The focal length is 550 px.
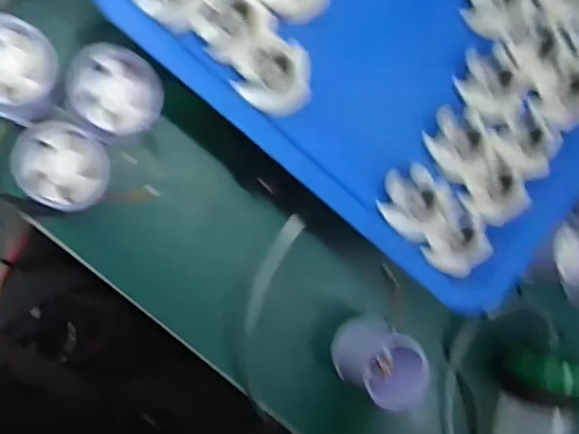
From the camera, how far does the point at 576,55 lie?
41.2 centimetres

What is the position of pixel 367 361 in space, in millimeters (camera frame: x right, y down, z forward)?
(58, 112, 433)

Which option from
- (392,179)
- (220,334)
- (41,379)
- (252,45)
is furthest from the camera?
(41,379)

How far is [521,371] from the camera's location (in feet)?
1.570

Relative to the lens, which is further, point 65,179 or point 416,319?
point 416,319

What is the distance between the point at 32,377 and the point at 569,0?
514 mm

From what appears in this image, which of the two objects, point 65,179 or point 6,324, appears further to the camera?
point 6,324

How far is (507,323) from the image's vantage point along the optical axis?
0.480m

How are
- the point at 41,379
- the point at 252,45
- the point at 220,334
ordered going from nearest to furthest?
the point at 252,45
the point at 220,334
the point at 41,379

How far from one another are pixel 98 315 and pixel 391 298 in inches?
10.50

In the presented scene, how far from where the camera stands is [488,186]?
0.398 metres

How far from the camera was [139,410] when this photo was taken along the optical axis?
0.508 meters

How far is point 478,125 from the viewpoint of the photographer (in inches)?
15.52

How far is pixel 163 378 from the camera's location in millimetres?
522

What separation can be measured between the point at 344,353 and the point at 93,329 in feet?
0.763

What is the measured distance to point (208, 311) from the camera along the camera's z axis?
0.428 meters

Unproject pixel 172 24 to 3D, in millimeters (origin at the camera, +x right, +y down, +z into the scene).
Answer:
(-69, -112, 323)

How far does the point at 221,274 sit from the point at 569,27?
0.972 feet

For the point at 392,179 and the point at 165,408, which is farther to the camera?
the point at 165,408

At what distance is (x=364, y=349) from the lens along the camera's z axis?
1.430 feet

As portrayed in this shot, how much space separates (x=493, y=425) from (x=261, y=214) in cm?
28.7

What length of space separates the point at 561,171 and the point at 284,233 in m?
0.196

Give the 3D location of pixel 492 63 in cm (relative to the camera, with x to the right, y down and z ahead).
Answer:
(12.9, -9.8, 38.9)
